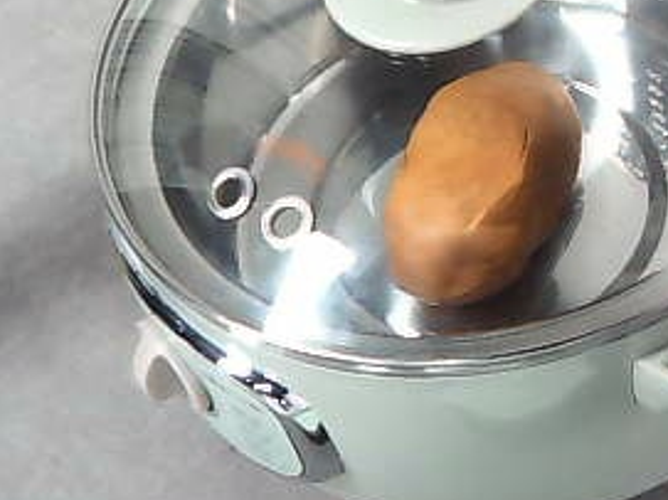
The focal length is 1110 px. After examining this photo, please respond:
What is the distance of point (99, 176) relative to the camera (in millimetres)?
365

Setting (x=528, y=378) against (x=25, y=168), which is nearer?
(x=528, y=378)

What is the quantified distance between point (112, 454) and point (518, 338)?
0.734ft

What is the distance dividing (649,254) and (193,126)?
0.172 m

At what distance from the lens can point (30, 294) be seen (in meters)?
0.517

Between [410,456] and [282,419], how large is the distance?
0.135 ft

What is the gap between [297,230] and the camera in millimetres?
449

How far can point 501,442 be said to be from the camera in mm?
327

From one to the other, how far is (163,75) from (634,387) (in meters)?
0.199

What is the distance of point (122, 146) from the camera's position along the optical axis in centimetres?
37.8

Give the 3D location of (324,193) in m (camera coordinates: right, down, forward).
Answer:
(-0.004, -0.023, 0.463)

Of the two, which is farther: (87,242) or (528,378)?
(87,242)

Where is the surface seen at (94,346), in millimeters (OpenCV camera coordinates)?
(-108, 43, 493)

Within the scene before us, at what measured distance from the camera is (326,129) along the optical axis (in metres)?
0.473

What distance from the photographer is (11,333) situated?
508 mm

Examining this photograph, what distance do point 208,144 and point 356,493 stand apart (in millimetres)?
144

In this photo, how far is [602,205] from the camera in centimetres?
42.8

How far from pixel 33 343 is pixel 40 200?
8.3cm

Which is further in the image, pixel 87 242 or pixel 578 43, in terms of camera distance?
pixel 87 242

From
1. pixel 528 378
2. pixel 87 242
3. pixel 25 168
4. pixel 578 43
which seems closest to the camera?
pixel 528 378

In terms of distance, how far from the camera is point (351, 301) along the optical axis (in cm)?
42.8

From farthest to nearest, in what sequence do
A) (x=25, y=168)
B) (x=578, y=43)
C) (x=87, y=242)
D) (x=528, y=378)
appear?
(x=25, y=168) → (x=87, y=242) → (x=578, y=43) → (x=528, y=378)

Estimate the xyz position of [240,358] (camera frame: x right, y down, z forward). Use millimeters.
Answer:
(-28, 33, 333)
